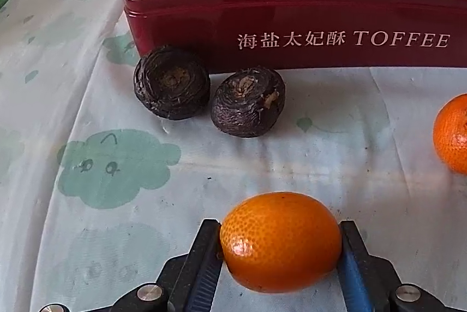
Since the dark fruit @ (x=171, y=80) won't move, the orange fruit @ (x=280, y=240) must go to the left in the image to meet it.
Pushing the orange fruit @ (x=280, y=240) to the dark fruit @ (x=171, y=80) moves it, in depth from the camera, farther
The answer for where the orange fruit @ (x=280, y=240) is vertically in the image relative to the dark fruit @ (x=171, y=80) is down.
